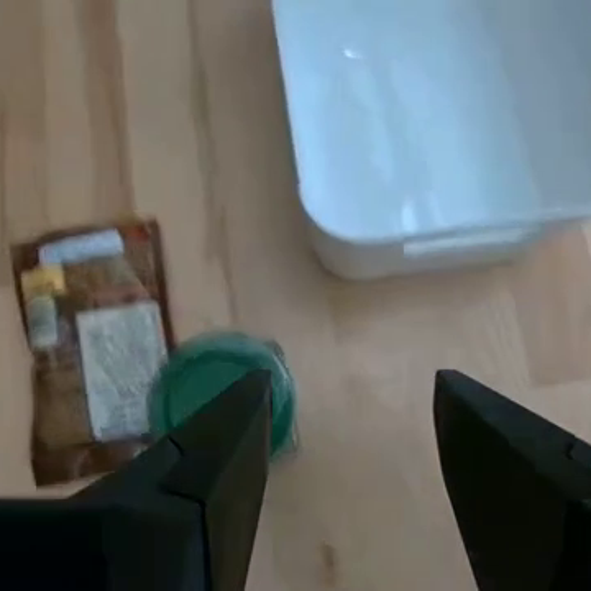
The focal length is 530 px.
range to the dark brown packet at (107, 281) from gripper tips: 19 cm
tool tip to the green lid: 6 cm
range to the white plastic bin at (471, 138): 29 cm
